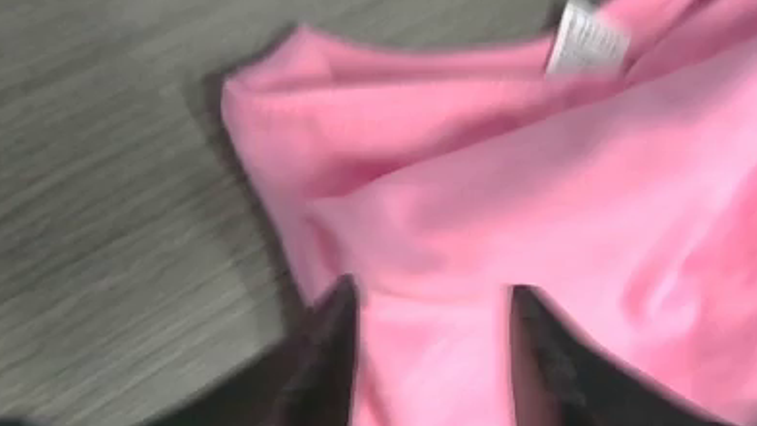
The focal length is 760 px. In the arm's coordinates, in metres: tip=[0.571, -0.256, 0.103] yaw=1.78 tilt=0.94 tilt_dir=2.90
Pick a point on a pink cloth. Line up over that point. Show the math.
Pink cloth: pixel (705, 198)
Spot straight below the gripper: (320, 257)
Offset right in the picture ≈ 0.124 m
Offset up in the picture ≈ 0.012 m
Picture right, in the arm's axes = (cos(yaw), sin(yaw)) = (cos(1.78), sin(1.78)) = (-0.208, 0.978)
Picture up, in the arm's axes = (-sin(yaw), cos(yaw)) = (-0.978, -0.208)
Move = offset right · picture right + offset up · picture up = 0.124 · (-0.208, 0.978) + 0.012 · (-0.978, -0.208) = (-0.038, 0.119) m
Goal = tip + move = (0.571, -0.256) + (-0.038, 0.119) = (0.533, -0.137) m
Length of the move = √((-0.038)² + 0.119²) = 0.125 m
Lined up before moving (within 0.02 m)? 0.125 ≥ 0.02, so no
